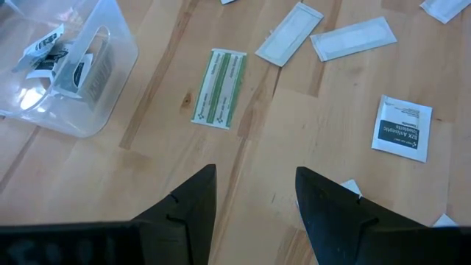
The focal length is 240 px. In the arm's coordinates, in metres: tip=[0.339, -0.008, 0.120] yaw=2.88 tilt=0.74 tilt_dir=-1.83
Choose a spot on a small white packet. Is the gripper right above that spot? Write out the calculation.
Small white packet: pixel (366, 35)
Where the gripper would land: (249, 203)
Error right in the image ≈ 0.133 m
Error up in the image ≈ 0.177 m
Image right, in the arm's axes = (cos(yaw), sin(yaw)) = (cos(2.88), sin(2.88)) = (-0.966, 0.259)
Image up, in the arm's axes = (-sin(yaw), cos(yaw)) = (-0.259, -0.966)
Move = error right * image right + error up * image up = 0.133 * (-0.966, 0.259) + 0.177 * (-0.259, -0.966) = (-0.174, -0.137) m
New position = tip + move = (0.339, -0.008) + (-0.174, -0.137) = (0.165, -0.145) m
Distance to move = sqrt((-0.174)^2 + (-0.137)^2) = 0.221 m
Lined up (within 0.02 m)? 0.221 >= 0.02, so no
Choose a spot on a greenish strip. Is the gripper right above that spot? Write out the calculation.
Greenish strip: pixel (219, 82)
Where the gripper would land: (249, 203)
Error right in the image ≈ -0.030 m
Error up in the image ≈ 0.123 m
Image right, in the arm's axes = (cos(yaw), sin(yaw)) = (cos(2.88), sin(2.88)) = (-0.966, 0.259)
Image up, in the arm's axes = (-sin(yaw), cos(yaw)) = (-0.259, -0.966)
Move = error right * image right + error up * image up = -0.030 * (-0.966, 0.259) + 0.123 * (-0.259, -0.966) = (-0.003, -0.127) m
New position = tip + move = (0.339, -0.008) + (-0.003, -0.127) = (0.336, -0.135) m
Distance to move = sqrt((-0.003)^2 + (-0.127)^2) = 0.127 m
Lined up (within 0.02 m)? 0.127 >= 0.02, so no
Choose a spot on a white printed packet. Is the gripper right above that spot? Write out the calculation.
White printed packet: pixel (405, 117)
Where the gripper would land: (249, 203)
Error right in the image ≈ 0.154 m
Error up in the image ≈ 0.079 m
Image right, in the arm's axes = (cos(yaw), sin(yaw)) = (cos(2.88), sin(2.88)) = (-0.966, 0.259)
Image up, in the arm's axes = (-sin(yaw), cos(yaw)) = (-0.259, -0.966)
Move = error right * image right + error up * image up = 0.154 * (-0.966, 0.259) + 0.079 * (-0.259, -0.966) = (-0.169, -0.036) m
New position = tip + move = (0.339, -0.008) + (-0.169, -0.036) = (0.170, -0.044) m
Distance to move = sqrt((-0.169)^2 + (-0.036)^2) = 0.173 m
Lined up (within 0.02 m)? 0.173 >= 0.02, so no
